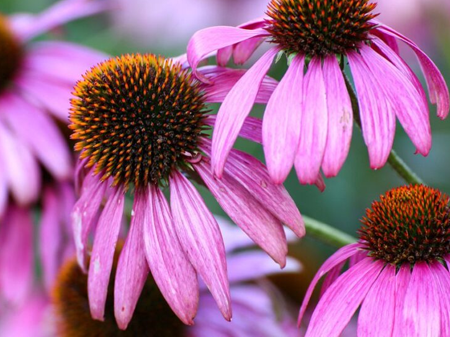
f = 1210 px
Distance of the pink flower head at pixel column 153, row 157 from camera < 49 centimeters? Yes
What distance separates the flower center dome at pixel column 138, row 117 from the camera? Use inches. 11.6 inches
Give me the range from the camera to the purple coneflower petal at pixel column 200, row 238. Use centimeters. 27.5 centimeters
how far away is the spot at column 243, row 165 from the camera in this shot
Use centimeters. 27.9 centimeters
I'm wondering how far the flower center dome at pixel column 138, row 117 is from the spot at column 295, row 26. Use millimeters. 44 millimeters
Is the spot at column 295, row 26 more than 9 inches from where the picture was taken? Yes
